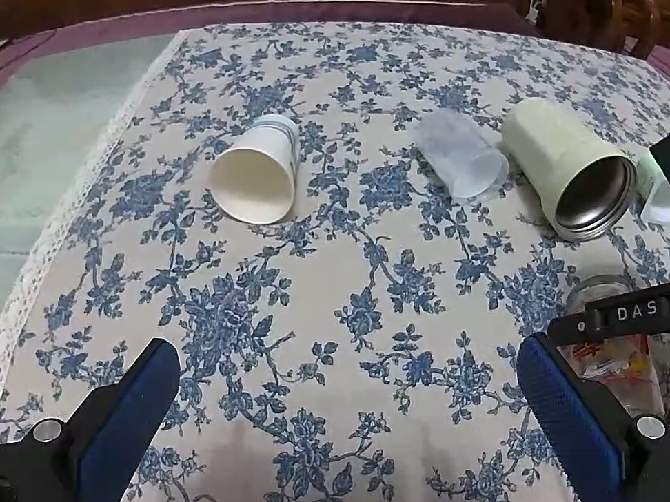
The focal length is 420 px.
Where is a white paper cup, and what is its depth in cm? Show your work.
Position in the image: (258, 176)
Endpoints: (211, 164), (297, 173)
Size in pixels = sqrt((297 - 211)^2 + (173 - 164)^2) = 86 px
Physical size: about 6.8 cm
Depth = focal length * physical size / size in pixels = 420 * 6.8 / 86 = 33.2 cm
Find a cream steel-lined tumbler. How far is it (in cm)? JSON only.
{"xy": [570, 176], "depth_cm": 29.5}
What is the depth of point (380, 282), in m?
0.307
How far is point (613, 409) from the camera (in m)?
0.075
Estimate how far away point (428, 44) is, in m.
0.646
